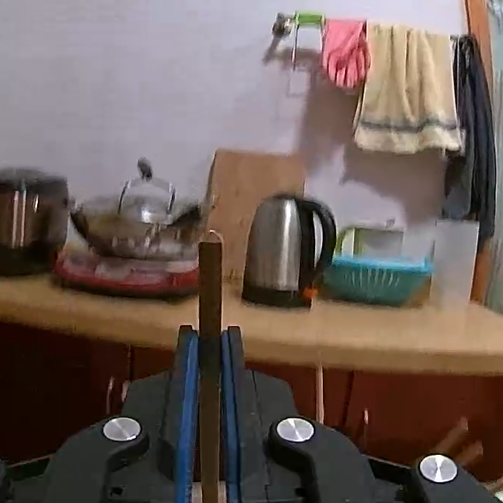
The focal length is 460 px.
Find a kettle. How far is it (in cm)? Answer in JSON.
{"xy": [282, 269], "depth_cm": 90.6}
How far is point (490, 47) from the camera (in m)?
1.123
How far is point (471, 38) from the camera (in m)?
1.067
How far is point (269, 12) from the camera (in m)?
1.255
